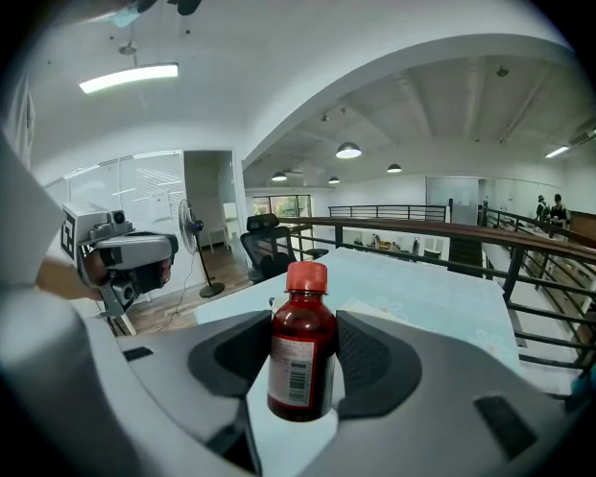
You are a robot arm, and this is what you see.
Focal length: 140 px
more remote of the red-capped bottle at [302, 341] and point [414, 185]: Point [414, 185]
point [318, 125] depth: 3.59 m
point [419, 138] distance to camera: 3.65 m
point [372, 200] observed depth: 6.24 m
